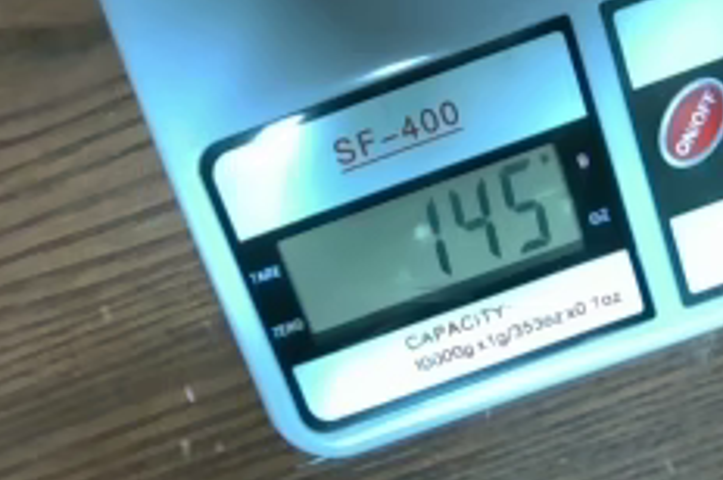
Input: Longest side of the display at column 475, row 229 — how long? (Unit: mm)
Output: I make the display at column 475, row 229 about 52 millimeters.
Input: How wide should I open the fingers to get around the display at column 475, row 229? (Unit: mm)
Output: Around 18 millimeters across.
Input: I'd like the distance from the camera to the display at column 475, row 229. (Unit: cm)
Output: I'd estimate 18.1 centimeters.
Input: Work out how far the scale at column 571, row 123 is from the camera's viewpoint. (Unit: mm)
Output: Around 177 millimeters.
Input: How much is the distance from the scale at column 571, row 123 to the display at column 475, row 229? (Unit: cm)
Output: I'd say 2.5 centimeters.
